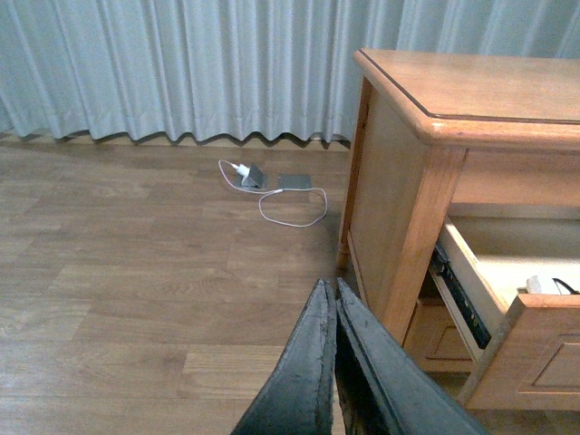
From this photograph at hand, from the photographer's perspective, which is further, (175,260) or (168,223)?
(168,223)

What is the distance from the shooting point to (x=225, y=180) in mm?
1374

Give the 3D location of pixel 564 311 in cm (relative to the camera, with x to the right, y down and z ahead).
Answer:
(20.3, 6.5, 26.4)

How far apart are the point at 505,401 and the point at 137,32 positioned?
1.585 metres

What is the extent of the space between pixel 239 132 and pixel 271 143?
174 millimetres

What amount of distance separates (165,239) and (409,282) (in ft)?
2.539

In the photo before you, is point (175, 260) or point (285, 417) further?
point (175, 260)

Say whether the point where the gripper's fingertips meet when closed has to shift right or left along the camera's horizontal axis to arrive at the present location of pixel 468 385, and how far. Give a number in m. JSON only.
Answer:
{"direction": "right", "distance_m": 0.161}

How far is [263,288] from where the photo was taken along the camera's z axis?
0.889 metres

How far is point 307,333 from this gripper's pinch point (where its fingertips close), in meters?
0.026

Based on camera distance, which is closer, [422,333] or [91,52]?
[422,333]

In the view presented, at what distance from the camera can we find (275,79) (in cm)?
148.9

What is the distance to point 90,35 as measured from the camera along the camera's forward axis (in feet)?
4.547

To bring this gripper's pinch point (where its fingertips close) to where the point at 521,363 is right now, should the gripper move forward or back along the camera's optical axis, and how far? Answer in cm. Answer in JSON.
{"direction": "forward", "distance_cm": 20.1}

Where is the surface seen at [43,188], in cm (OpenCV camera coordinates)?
(-85.8, -11.9, 125.2)

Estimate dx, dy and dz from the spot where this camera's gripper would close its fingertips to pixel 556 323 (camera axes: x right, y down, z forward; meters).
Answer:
(0.194, 0.055, 0.171)

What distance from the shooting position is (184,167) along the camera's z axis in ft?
4.790

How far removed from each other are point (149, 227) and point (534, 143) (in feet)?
3.267

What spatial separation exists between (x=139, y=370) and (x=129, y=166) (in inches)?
38.55

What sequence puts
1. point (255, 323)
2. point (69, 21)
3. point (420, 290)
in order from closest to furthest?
point (420, 290)
point (255, 323)
point (69, 21)

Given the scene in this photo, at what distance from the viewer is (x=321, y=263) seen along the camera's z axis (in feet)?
3.211

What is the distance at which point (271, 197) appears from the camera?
1.280 m

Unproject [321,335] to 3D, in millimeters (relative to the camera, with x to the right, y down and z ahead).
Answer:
(7, 24, 76)

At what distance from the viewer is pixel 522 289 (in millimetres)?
433

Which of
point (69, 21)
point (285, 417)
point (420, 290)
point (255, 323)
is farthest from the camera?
point (69, 21)

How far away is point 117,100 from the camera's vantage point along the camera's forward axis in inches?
60.37

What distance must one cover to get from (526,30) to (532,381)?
1.360 m
